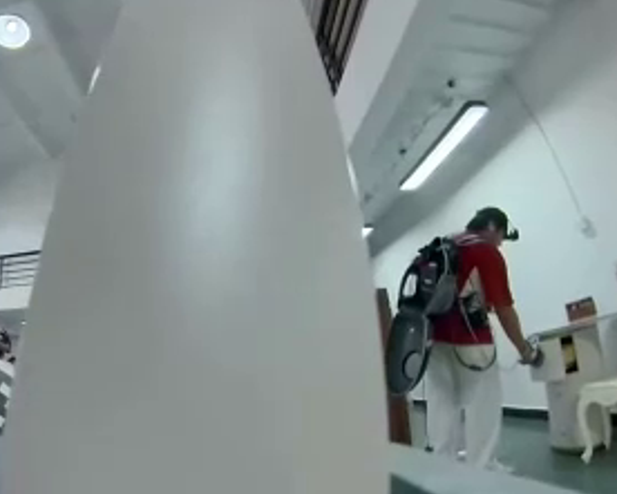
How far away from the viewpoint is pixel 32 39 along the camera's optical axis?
12.831 ft

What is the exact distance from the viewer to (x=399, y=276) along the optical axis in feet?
16.179

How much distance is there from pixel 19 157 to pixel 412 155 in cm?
837.7

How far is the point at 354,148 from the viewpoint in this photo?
111.38 inches

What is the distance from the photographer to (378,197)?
444.5 cm

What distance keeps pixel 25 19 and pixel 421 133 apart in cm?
596.8

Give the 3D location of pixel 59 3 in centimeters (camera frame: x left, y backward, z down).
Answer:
(360.8, -371.3, -407.7)

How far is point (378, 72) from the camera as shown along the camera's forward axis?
7.076ft

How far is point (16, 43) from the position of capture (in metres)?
2.946

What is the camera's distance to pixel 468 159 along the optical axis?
337.0cm

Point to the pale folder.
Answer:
[197,354]

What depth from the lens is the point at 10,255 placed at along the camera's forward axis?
565.0 centimetres

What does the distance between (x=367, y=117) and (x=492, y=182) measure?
56.56 inches

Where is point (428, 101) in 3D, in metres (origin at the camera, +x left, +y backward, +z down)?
(-1.038, -2.819, -1.187)
